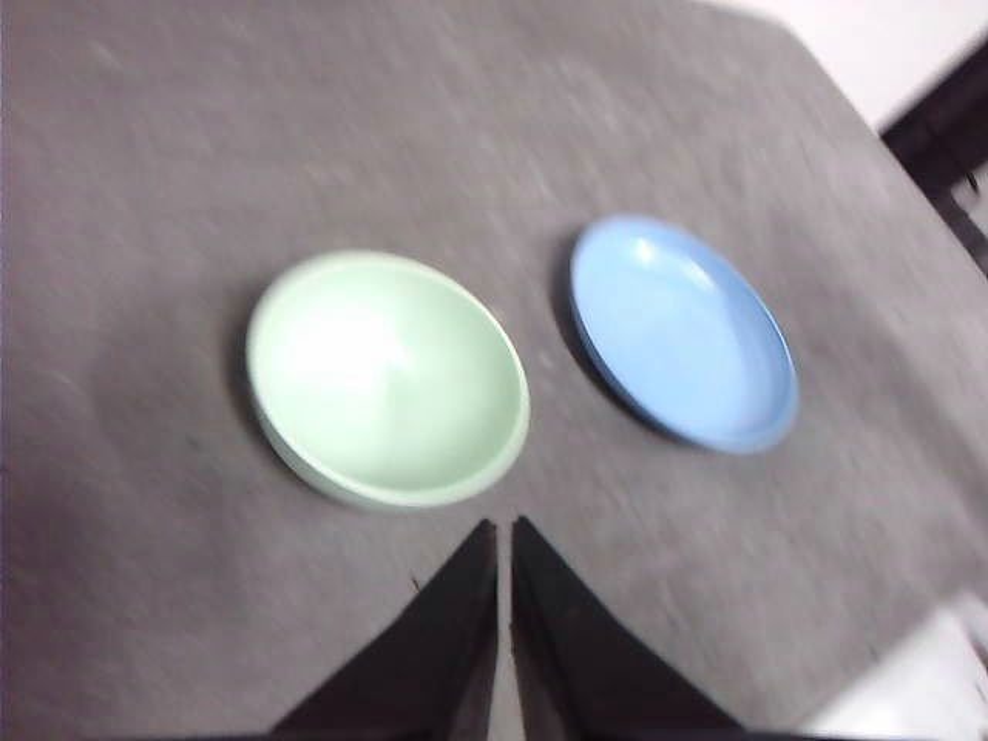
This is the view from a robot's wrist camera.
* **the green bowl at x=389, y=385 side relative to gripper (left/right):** left
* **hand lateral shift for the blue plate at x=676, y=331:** right 13.0 cm
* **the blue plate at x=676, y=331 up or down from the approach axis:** down
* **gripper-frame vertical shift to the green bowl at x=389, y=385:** down 6.8 cm
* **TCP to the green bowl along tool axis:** 24.7 cm
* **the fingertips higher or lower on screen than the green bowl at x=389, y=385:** lower
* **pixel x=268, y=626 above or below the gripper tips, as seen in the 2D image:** below
